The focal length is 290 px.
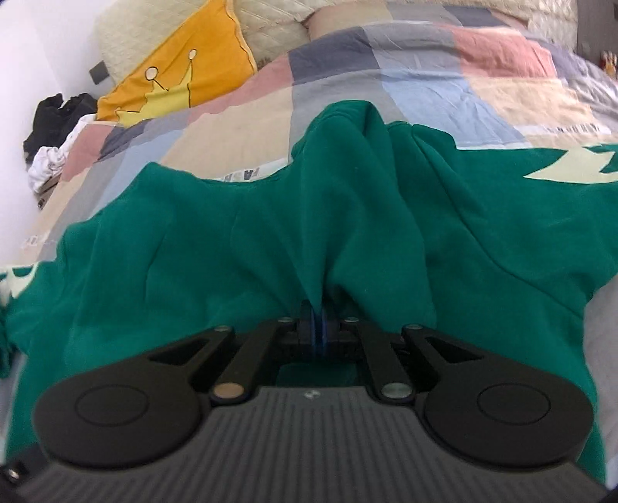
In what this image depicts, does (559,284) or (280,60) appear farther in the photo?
(280,60)

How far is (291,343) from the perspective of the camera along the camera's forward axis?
3.73 inches

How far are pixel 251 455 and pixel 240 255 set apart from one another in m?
0.133

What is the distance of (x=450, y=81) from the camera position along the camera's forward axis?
40.4 cm

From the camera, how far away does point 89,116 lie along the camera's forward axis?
2.695 ft

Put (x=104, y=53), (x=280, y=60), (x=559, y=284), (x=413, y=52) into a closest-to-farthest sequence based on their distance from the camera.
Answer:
(x=559, y=284) < (x=413, y=52) < (x=280, y=60) < (x=104, y=53)

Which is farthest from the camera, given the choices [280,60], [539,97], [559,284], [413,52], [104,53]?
[104,53]

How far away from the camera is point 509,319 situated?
120mm

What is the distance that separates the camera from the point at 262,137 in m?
0.396

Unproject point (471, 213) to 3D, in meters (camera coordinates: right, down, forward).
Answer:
(0.113, -0.020, 0.185)

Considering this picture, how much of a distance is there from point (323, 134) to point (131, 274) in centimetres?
18.3

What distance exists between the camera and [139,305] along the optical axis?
0.191 meters

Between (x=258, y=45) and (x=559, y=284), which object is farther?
(x=258, y=45)

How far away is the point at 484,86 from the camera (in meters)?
0.387

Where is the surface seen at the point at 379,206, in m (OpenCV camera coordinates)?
(0.034, -0.018, 0.146)

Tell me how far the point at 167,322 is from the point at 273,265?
81mm

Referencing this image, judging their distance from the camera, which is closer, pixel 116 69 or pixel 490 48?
pixel 490 48

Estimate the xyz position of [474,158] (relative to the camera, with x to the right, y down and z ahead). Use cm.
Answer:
(16.8, -8.7, 26.0)

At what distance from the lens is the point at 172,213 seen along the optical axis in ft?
0.720

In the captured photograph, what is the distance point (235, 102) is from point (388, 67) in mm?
298

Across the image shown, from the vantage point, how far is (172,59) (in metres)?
0.634

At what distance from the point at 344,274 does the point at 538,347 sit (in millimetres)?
110

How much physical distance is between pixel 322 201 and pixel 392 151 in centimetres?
9.5
